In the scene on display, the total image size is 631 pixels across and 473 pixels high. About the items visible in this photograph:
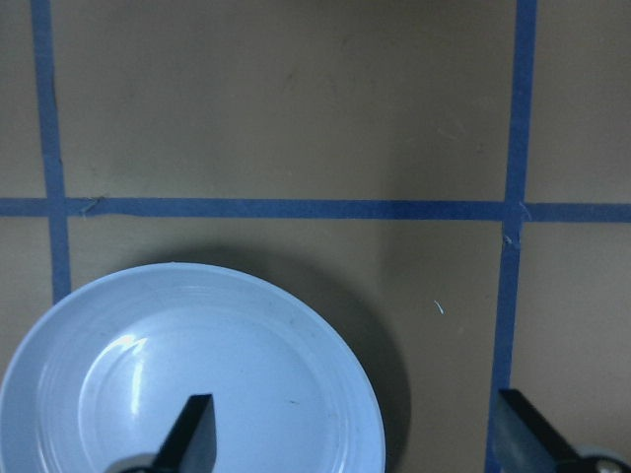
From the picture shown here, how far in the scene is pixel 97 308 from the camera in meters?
0.238

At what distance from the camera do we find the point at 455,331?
0.806 feet

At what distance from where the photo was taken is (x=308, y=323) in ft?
0.746

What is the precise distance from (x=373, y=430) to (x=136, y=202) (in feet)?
0.559

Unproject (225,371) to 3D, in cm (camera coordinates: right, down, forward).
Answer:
(-5.0, 7.3, 25.0)

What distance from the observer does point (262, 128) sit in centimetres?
23.3

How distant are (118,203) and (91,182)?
0.018 meters

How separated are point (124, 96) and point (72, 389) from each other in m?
0.161

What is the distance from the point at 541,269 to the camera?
23.9cm

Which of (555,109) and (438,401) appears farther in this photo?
(438,401)

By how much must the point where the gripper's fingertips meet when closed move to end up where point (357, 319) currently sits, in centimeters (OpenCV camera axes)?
(1.0, -1.3, 8.6)

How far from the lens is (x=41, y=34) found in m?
0.229

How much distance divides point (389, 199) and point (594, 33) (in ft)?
0.415

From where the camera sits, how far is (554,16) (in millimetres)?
221

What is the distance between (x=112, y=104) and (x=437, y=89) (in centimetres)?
16.4

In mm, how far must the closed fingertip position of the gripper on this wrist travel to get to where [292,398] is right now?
99

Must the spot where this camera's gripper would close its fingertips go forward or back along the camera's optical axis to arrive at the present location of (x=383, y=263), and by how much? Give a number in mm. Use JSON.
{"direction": "forward", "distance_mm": 81}

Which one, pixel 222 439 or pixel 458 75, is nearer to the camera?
pixel 458 75

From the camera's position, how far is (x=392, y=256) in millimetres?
241

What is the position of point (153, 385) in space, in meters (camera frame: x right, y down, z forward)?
(-0.090, 0.082, 0.252)

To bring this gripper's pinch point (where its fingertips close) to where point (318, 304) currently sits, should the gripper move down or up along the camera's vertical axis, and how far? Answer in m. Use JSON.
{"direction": "up", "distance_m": 0.021}

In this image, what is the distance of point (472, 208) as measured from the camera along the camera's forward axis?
236 mm

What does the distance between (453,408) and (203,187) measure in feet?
0.591

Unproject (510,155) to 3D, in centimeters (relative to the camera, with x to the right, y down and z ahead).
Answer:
(9.7, -4.1, 23.1)
